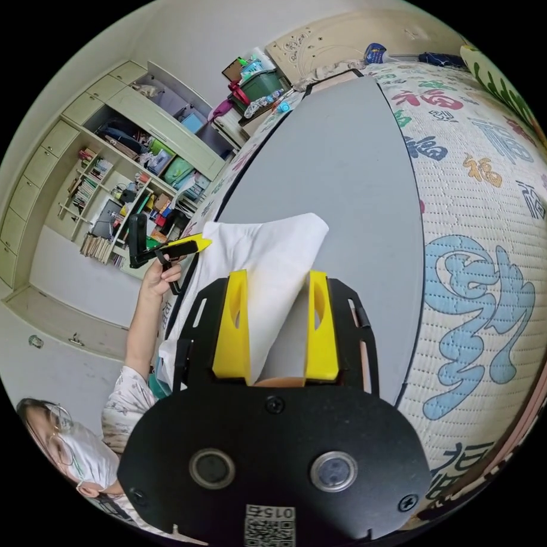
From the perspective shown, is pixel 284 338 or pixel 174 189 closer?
pixel 284 338

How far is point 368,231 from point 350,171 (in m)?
0.125

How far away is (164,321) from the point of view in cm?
48.4

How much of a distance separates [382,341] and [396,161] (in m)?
0.242

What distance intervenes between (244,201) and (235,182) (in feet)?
0.708

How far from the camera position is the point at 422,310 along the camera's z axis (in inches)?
4.66

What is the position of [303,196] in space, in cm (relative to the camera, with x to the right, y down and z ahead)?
(5.2, -13.2, 27.3)

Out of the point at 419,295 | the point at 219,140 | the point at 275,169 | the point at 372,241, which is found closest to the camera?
the point at 419,295

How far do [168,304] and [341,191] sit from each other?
57.3 cm

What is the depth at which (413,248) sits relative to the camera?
13.9 centimetres

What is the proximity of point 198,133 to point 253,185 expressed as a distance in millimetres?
2876

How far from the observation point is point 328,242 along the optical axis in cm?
20.1

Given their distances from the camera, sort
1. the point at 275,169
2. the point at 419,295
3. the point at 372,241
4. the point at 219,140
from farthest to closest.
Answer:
the point at 219,140 > the point at 275,169 > the point at 372,241 > the point at 419,295

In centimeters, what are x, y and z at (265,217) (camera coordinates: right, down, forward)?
(-1.7, -11.1, 32.6)

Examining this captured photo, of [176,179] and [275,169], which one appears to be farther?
[176,179]

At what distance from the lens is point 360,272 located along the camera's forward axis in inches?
6.54

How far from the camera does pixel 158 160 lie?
1771 millimetres

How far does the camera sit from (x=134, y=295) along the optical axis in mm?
2343

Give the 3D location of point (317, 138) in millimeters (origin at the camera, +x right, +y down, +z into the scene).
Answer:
(110, -342, 343)

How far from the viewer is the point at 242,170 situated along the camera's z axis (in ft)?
1.974

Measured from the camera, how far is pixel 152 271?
13.93 inches

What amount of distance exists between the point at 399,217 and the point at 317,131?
1.324 feet
